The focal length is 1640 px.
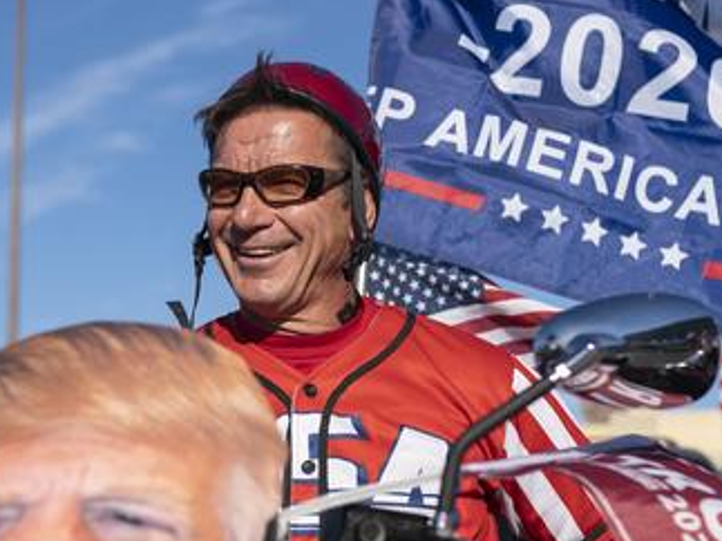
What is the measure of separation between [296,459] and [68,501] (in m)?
1.25

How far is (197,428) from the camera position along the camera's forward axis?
1.65m

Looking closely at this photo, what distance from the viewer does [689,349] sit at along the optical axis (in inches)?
76.4

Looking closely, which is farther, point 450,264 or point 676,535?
point 450,264

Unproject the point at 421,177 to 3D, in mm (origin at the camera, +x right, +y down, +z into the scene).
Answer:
(197, -303, 5415)

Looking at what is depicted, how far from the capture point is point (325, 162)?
294 centimetres

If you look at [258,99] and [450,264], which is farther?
[450,264]

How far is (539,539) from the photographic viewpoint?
113 inches

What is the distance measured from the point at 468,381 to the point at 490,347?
5.4 inches

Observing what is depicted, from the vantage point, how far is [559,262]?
5.28m

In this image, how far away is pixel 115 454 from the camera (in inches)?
62.6

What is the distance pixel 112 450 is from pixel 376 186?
1.53m

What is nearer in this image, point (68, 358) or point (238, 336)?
point (68, 358)

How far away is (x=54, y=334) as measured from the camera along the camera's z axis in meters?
1.75

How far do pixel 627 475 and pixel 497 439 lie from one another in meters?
0.91

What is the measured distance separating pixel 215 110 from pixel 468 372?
0.65 m

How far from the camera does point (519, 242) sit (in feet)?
17.5

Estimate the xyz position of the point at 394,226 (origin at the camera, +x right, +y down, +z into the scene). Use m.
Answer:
(0.11, -0.14, 5.31)

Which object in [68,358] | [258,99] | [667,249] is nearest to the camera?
[68,358]

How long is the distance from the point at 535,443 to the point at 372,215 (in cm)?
53

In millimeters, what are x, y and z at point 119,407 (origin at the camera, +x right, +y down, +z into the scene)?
(-241, 137, 1635)

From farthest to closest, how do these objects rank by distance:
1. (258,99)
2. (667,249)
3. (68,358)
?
(667,249), (258,99), (68,358)

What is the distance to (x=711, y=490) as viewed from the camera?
79.8 inches
